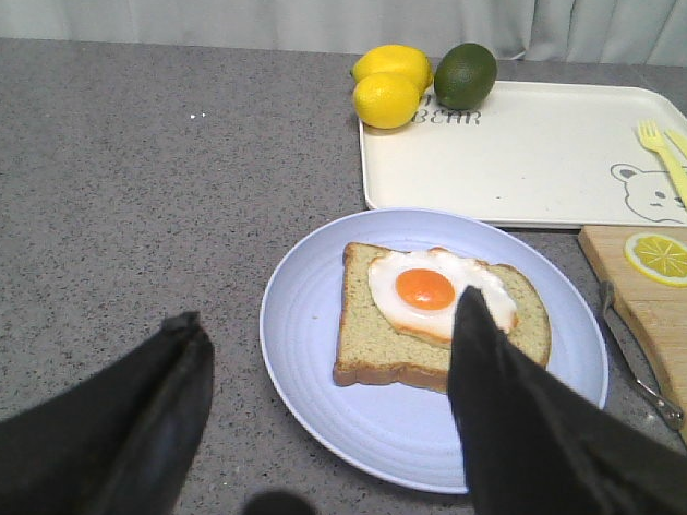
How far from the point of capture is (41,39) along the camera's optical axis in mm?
688

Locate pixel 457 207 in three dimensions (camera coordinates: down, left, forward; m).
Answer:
(-0.045, -0.104, 0.487)

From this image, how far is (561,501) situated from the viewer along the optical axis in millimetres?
73

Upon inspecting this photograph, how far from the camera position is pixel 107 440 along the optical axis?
7.1cm

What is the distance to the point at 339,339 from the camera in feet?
1.137

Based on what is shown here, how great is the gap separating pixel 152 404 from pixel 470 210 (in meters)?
0.433

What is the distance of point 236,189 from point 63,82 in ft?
0.949

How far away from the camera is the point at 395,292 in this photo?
0.365 m

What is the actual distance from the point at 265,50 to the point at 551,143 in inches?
15.18

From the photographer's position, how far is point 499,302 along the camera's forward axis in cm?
36.3

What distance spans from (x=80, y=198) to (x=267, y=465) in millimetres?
297

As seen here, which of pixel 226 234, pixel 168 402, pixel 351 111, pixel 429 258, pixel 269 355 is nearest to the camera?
pixel 168 402

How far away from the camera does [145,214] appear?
1.505 ft

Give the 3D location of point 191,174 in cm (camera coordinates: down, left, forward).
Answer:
(-7.9, 14.4, 50.3)

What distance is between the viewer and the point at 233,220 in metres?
0.459

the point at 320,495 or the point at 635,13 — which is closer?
the point at 320,495

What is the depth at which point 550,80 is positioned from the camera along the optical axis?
697mm

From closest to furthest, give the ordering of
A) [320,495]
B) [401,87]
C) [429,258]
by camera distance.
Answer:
1. [320,495]
2. [429,258]
3. [401,87]

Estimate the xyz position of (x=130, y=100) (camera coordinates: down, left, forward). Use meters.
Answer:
(-0.175, 0.238, 0.593)

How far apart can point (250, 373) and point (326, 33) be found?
511 millimetres

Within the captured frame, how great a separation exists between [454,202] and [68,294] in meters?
0.327

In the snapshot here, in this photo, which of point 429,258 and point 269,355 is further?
point 429,258

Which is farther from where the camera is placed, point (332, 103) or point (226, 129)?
point (332, 103)
